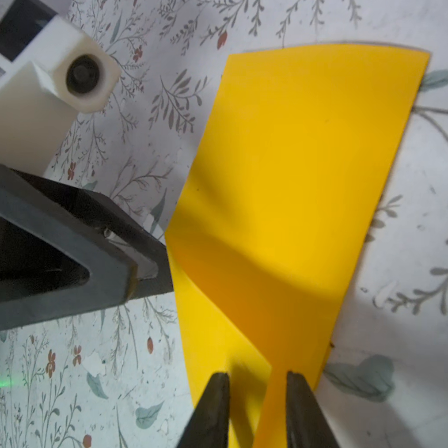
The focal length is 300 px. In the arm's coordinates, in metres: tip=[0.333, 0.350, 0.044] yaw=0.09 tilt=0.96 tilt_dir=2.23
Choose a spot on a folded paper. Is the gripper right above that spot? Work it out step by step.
Folded paper: pixel (294, 169)
Going straight down, the gripper lands at: (262, 388)
Offset right in the picture ≈ 0.008 m
Offset up in the picture ≈ 0.077 m
Picture right, in the arm's axes = (cos(yaw), sin(yaw)) = (cos(0.09), sin(0.09)) = (0.996, 0.090)
Picture up, in the arm's axes = (-sin(yaw), cos(yaw)) = (-0.090, 0.996)
Move = offset right * picture right + offset up * picture up = 0.008 * (0.996, 0.090) + 0.077 * (-0.090, 0.996) = (0.001, 0.077) m
New position = tip + move = (0.333, 0.350) + (0.001, 0.077) = (0.334, 0.427) m
Distance to move = sqrt(0.001^2 + 0.077^2) = 0.077 m
Lined up (within 0.02 m)? 0.077 >= 0.02, so no
